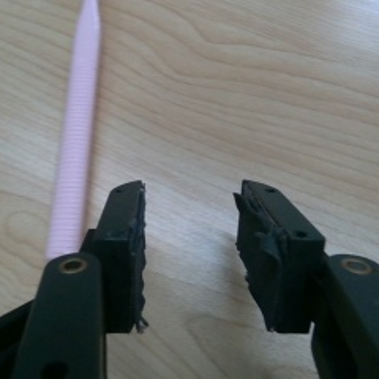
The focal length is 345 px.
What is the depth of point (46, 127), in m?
0.154
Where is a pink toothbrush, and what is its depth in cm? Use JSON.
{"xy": [76, 134], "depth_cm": 14.7}
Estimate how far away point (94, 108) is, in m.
0.156
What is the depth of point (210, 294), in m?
0.119
